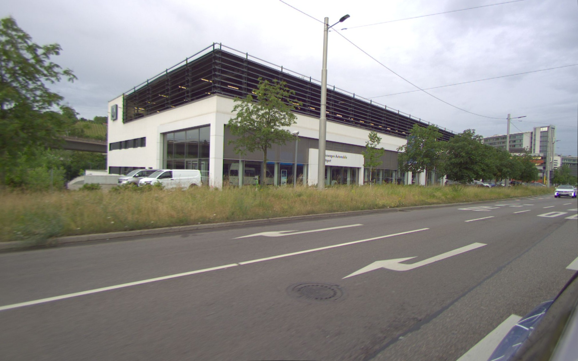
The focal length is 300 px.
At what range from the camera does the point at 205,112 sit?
27.9m

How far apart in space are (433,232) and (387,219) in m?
2.49

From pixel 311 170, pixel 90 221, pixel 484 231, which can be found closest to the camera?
pixel 90 221

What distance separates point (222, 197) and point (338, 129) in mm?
29681

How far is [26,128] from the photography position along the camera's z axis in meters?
8.85

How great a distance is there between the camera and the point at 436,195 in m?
20.4

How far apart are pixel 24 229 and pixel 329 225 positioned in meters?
7.80

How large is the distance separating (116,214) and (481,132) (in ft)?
130

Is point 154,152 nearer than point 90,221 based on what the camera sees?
No

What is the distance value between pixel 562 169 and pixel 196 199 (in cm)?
9992

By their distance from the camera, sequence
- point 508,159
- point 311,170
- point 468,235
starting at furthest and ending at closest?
point 508,159 → point 311,170 → point 468,235

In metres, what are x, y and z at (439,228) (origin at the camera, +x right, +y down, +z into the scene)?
(4.87, 1.56, 9.43)

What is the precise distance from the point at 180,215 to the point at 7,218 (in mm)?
3907

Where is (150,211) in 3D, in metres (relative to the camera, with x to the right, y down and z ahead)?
(-4.04, 0.98, 8.97)

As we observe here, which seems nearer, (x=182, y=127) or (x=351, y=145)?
(x=182, y=127)

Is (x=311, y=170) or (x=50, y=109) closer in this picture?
(x=50, y=109)

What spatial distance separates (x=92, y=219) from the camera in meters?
7.69

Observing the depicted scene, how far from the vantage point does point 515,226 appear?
10094 millimetres

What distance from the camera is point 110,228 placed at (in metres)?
7.48

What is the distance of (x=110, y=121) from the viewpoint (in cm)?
5083

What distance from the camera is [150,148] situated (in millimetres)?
37821

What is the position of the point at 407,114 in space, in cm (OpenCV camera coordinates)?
(2255, -1106, 5508)

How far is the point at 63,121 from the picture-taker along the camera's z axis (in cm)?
929
